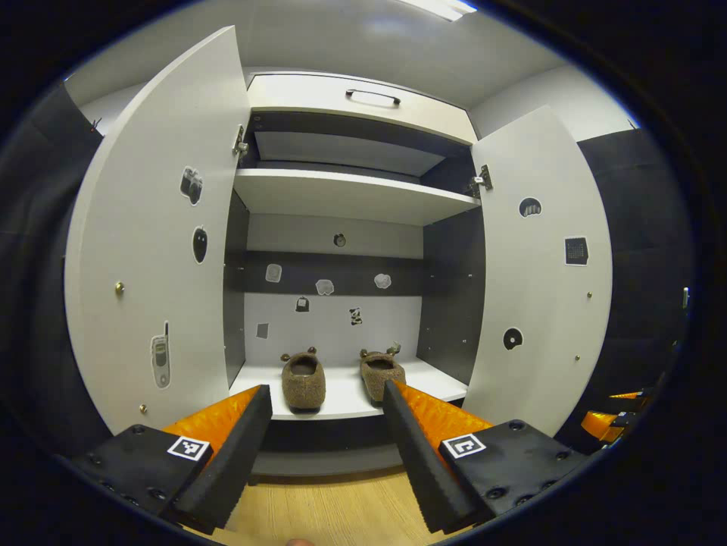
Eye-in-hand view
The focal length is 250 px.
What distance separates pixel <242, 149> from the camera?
32.8 cm
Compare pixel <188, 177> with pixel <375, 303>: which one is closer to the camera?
pixel <188, 177>
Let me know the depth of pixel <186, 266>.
19.8 cm
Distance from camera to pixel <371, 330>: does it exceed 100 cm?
no
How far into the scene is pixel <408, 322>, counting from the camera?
78.2 cm
